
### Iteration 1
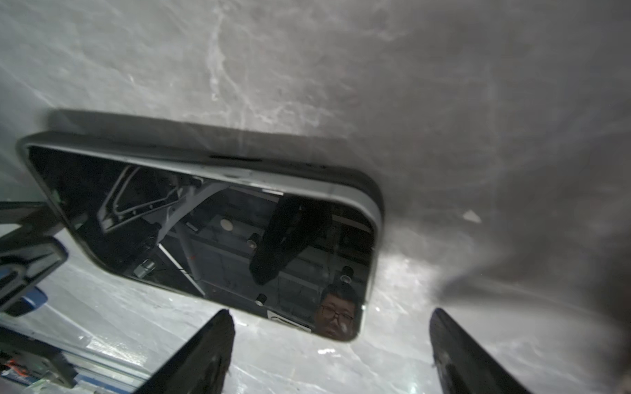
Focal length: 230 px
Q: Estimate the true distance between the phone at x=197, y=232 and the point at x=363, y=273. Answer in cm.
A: About 7.3 cm.

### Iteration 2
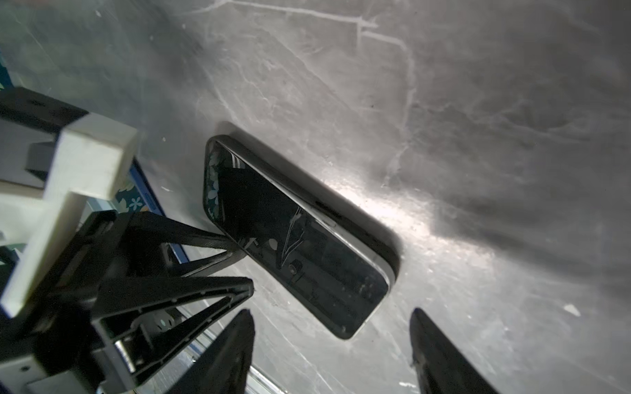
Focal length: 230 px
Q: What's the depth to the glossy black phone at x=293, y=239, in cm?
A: About 15.6 cm.
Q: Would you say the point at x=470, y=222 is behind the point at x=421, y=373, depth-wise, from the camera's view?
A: Yes.
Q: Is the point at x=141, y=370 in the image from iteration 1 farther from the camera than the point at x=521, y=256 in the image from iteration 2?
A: Yes.
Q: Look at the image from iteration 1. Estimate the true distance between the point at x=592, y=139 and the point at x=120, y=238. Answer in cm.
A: About 17.8 cm.
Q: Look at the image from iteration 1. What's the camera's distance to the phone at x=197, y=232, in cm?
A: About 10.5 cm.
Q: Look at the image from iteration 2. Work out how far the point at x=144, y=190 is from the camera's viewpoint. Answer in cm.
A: About 25.0 cm.
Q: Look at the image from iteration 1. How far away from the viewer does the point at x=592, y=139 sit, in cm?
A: About 5.6 cm.
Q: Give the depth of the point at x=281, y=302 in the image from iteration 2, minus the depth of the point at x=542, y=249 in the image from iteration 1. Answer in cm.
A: 12.9 cm.
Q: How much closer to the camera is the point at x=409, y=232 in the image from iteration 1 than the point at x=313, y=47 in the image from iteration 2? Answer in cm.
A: 2.9 cm.
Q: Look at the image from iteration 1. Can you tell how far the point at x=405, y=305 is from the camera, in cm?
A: About 10.4 cm.
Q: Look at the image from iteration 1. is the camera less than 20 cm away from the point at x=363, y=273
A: Yes.
